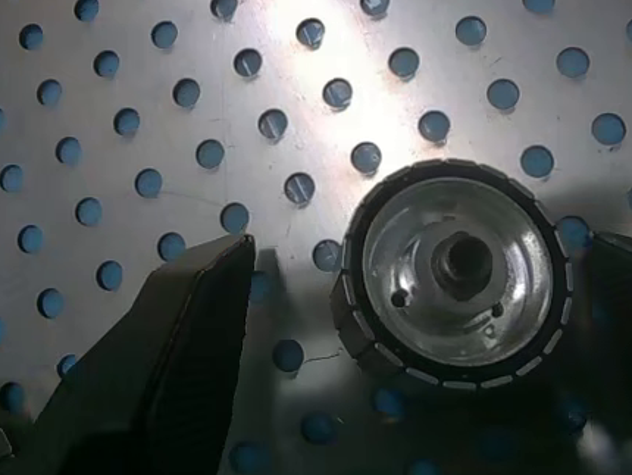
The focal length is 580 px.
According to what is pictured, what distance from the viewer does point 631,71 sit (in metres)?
0.10

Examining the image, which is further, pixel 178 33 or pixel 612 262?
pixel 178 33

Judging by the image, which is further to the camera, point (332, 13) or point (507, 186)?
point (332, 13)

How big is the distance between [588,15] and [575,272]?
51 millimetres

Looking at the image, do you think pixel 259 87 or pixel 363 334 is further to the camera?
pixel 259 87

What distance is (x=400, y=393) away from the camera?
4.23 inches

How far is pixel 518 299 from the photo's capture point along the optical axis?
0.277 ft

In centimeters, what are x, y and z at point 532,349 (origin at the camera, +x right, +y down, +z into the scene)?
(3.1, 1.6, 8.1)

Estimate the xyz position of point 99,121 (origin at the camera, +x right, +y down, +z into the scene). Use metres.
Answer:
(-0.047, -0.025, 0.126)

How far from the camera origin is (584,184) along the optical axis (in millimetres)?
104

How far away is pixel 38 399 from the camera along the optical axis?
123 millimetres

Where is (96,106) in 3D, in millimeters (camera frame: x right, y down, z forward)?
(-48, -29, 127)

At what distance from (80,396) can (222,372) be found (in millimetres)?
26

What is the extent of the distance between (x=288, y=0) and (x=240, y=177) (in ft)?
0.13

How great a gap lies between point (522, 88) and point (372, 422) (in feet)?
0.23

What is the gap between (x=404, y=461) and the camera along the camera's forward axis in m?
0.11

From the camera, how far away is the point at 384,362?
0.281 ft

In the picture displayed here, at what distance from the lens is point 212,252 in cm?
9.5

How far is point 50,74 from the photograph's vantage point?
130mm
